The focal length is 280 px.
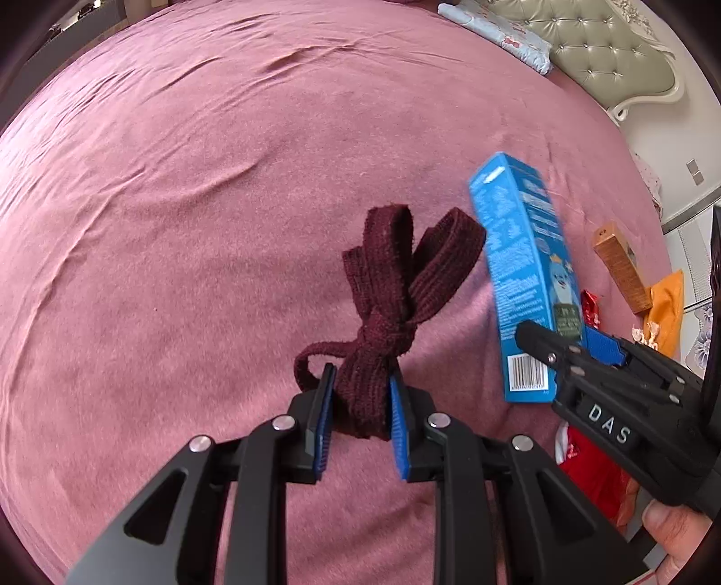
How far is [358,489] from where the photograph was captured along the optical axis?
128mm

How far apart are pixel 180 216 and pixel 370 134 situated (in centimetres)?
16.4

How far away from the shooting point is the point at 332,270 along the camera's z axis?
0.163 m

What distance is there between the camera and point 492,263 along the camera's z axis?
183 mm

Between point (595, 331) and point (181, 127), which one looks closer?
point (595, 331)

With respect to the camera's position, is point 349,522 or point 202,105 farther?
point 202,105

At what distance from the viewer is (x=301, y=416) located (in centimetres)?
8.3

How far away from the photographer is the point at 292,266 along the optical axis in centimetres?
15.8

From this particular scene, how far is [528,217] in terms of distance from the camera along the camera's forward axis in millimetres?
153

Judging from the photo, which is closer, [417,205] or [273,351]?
[273,351]

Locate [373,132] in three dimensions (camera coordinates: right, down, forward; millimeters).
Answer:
(10, -148, 207)

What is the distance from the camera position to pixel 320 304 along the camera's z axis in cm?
15.5

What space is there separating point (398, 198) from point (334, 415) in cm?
15.3

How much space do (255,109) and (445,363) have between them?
0.852ft

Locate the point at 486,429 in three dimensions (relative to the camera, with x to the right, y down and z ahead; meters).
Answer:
(0.082, 0.083, 0.156)

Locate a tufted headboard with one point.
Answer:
[609,50]

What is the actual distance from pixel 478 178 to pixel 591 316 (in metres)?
0.151

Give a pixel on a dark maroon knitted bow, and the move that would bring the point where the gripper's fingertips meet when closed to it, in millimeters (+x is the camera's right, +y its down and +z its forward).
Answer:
(392, 306), offset (11, -33, -33)

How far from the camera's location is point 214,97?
0.189 meters
